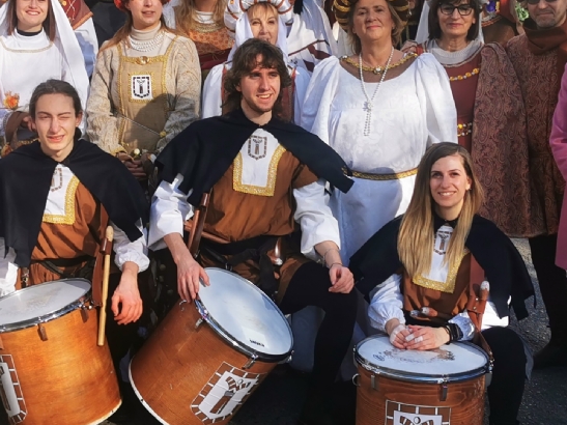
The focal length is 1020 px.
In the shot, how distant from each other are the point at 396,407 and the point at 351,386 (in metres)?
0.77

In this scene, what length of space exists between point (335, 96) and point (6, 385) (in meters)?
2.09

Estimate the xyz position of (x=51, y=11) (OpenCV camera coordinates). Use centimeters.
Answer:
(-128, -110, 550)

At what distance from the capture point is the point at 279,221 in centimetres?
469

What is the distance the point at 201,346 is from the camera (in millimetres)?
4028

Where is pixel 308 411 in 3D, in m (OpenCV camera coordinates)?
(0.10, 0.85, 4.42)

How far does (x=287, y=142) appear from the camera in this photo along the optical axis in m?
4.65

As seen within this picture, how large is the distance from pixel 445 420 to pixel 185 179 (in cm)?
161

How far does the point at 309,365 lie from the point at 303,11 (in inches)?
104

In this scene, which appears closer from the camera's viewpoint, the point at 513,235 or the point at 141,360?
the point at 141,360

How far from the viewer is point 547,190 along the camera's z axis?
5.19 meters

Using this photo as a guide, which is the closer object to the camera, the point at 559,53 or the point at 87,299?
the point at 87,299

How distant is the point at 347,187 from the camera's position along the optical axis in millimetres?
4636

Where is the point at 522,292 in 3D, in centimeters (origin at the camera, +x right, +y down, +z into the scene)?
(98, 33, 430)

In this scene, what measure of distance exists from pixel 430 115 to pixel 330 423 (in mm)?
1576

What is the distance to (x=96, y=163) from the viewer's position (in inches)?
180

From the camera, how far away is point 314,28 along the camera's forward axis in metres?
6.65

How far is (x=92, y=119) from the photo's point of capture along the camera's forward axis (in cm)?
534

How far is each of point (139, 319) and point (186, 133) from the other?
0.92m

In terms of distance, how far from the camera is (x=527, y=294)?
170 inches
